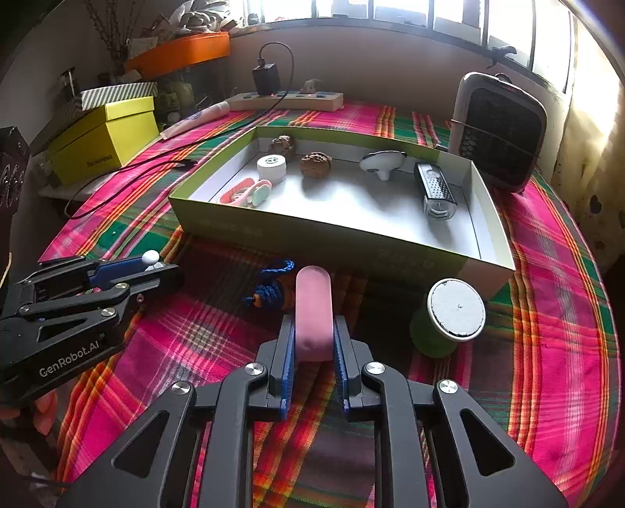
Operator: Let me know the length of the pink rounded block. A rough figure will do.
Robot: Roughly 5 cm
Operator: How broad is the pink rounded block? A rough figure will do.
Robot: Roughly 2 cm
